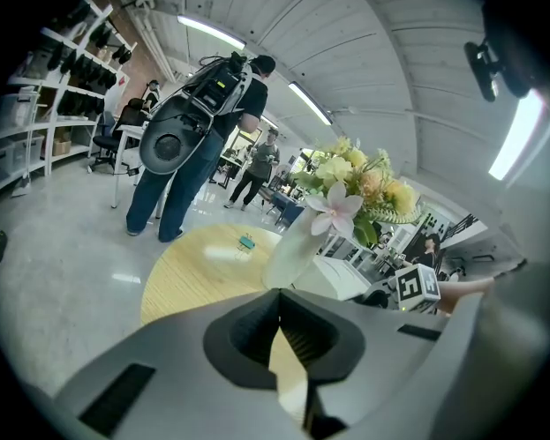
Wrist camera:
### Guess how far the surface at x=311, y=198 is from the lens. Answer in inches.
Approx. 6.8 inches

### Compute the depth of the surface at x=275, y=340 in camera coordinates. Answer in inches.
Approx. 6.3 inches

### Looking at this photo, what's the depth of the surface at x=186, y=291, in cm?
Approx. 16.1 centimetres

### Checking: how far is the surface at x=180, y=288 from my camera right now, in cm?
Approx. 15.8 centimetres

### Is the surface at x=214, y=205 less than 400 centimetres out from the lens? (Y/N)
Y

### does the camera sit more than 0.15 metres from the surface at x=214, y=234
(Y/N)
Y

